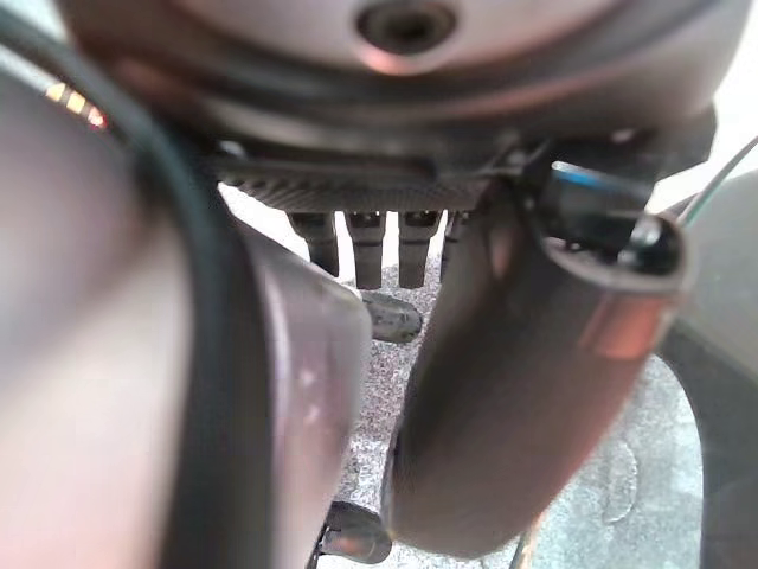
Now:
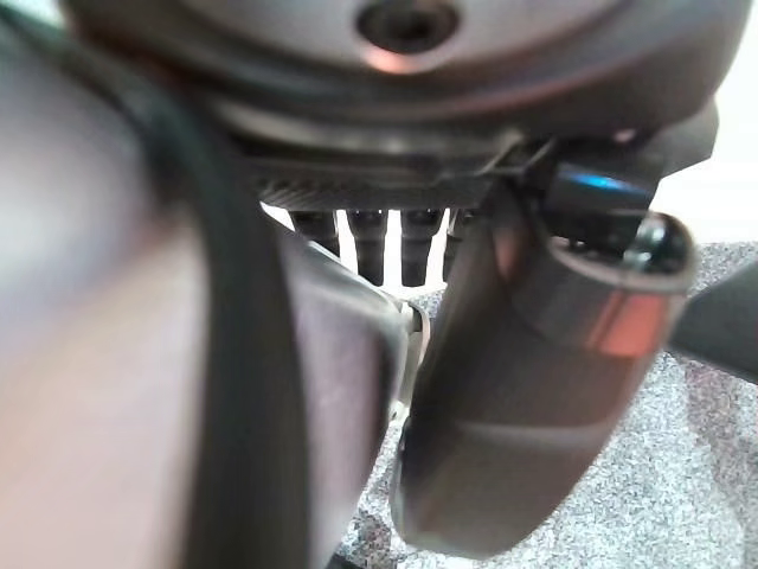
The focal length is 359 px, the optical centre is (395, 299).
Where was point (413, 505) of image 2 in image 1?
on the gripper
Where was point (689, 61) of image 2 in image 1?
on the gripper
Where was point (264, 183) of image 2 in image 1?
on the gripper
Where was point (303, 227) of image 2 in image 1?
on the gripper
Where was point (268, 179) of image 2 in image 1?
on the gripper
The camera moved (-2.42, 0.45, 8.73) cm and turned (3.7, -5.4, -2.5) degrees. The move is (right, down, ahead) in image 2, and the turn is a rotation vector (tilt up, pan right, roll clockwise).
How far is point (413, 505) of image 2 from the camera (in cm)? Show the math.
Match in image 1: it moves with the camera, so can't triangulate
Depth by eye: about 8.4 cm
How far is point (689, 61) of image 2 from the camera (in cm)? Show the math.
Match in image 1: it moves with the camera, so can't triangulate
Depth by eye: about 4.9 cm
